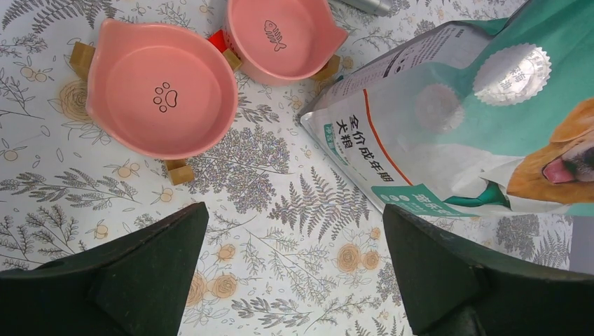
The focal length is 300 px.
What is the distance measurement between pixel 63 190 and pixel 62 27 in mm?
156

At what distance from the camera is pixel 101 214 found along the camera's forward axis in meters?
0.296

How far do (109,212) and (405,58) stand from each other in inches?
12.50

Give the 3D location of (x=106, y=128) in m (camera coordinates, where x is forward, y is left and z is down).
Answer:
(0.245, 0.157, -0.035)

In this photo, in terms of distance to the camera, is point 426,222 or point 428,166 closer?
point 426,222

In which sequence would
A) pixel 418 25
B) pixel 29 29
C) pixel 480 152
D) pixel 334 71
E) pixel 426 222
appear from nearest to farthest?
1. pixel 426 222
2. pixel 480 152
3. pixel 29 29
4. pixel 334 71
5. pixel 418 25

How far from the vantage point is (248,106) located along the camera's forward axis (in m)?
0.365

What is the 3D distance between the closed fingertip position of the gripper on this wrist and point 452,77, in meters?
0.163

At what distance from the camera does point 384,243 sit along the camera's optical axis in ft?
1.493

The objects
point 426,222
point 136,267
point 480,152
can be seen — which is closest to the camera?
point 136,267

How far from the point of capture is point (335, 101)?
0.340 meters

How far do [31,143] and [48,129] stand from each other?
18mm

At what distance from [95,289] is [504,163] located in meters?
0.280

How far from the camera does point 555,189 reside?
24.5 centimetres

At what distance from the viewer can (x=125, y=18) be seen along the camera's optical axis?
30.9 centimetres

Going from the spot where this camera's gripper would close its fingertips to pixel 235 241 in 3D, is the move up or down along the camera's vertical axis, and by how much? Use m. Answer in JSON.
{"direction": "down", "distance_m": 0.064}

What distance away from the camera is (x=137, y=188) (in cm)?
31.0

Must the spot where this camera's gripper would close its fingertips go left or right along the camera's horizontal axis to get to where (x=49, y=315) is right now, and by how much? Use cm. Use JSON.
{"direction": "left", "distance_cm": 4.5}

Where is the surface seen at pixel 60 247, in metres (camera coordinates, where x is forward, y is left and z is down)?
(0.281, 0.224, 0.072)

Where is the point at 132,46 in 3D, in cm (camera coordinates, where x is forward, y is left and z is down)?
(27.8, 15.5, -11.6)

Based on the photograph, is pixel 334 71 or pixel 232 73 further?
pixel 334 71

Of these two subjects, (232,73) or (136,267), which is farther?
(232,73)

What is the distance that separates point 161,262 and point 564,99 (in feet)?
0.826

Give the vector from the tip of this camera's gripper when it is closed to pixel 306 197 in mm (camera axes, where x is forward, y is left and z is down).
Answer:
(248, -13, 15)

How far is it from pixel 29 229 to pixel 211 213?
16.3 cm

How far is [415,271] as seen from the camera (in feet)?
0.357

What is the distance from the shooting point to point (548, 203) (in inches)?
9.97
